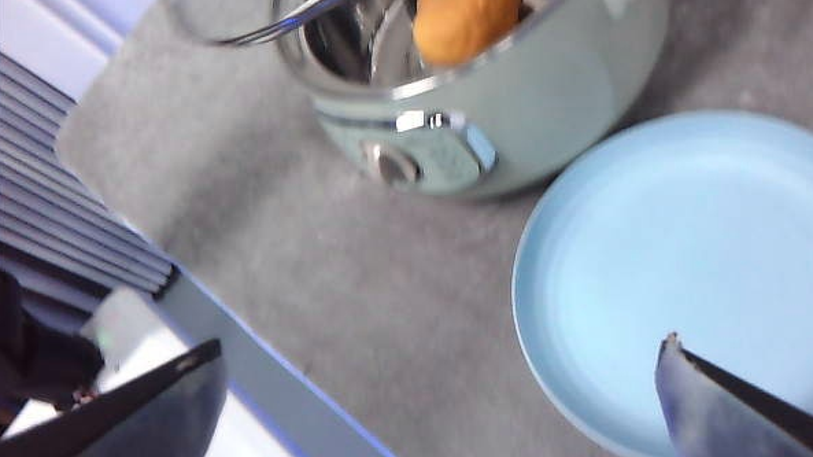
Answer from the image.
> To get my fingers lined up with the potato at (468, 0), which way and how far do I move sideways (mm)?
With respect to the gripper tips, the lateral displacement of the potato at (468, 0) is 16 mm right.
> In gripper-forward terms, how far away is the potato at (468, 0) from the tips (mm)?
The fingertips would draw level with the potato at (468, 0) after a forward move of 300 mm.
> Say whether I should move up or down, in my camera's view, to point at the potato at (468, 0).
As shown by the wrist cam, the gripper reaches the potato at (468, 0) in aim by moving up.
